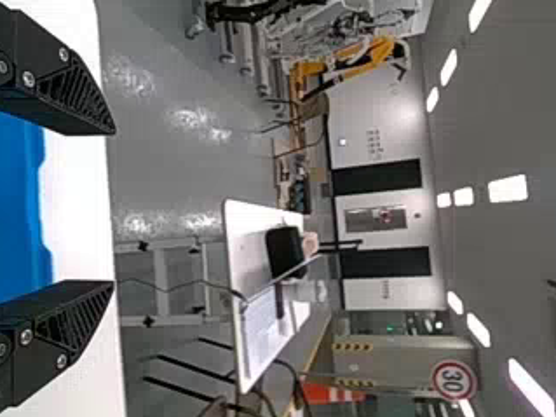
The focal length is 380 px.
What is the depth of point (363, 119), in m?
8.535
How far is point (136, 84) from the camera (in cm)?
207.1
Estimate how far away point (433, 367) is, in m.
6.979
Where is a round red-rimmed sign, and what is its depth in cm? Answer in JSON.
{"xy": [454, 377], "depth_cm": 419.1}
